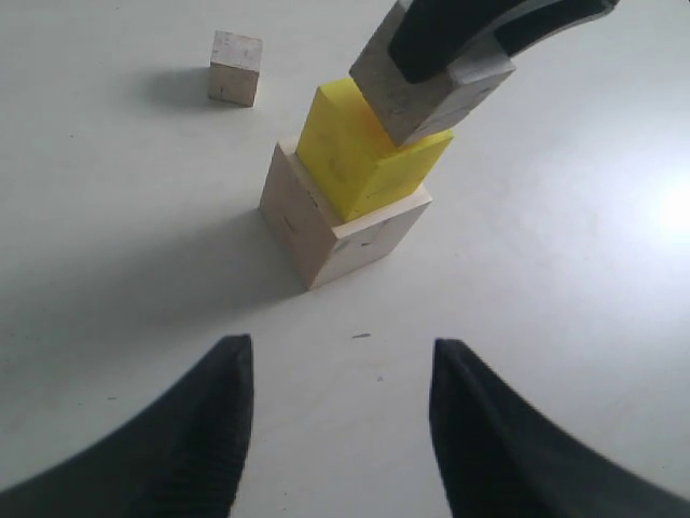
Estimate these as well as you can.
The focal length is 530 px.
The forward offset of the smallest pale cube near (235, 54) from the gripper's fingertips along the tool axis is 35 centimeters.
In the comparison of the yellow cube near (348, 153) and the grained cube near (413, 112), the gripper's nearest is the grained cube.
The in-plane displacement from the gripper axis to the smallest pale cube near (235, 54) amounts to 9 centimeters left and 6 centimeters up.
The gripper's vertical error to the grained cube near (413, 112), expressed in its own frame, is 4 centimeters up.
